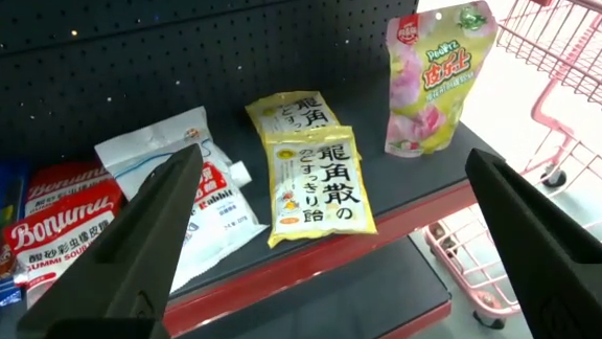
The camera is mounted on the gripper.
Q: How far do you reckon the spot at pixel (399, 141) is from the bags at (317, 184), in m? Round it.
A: 0.15 metres
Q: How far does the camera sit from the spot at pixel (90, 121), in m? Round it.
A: 0.51 metres
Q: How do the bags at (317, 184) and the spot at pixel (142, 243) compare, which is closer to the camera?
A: the spot at pixel (142, 243)
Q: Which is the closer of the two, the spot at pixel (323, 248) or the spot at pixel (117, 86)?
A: the spot at pixel (323, 248)
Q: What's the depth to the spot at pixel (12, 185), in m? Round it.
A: 0.47 metres
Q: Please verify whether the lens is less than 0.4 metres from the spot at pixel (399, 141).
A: no
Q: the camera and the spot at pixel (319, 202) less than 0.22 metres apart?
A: no
